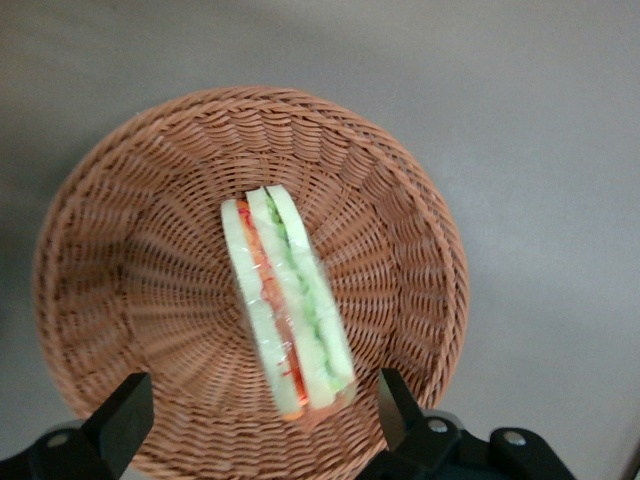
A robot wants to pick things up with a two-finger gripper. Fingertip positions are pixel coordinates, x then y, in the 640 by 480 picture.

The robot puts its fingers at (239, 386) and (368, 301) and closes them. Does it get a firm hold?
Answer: Yes

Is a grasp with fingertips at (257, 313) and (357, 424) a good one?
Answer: No

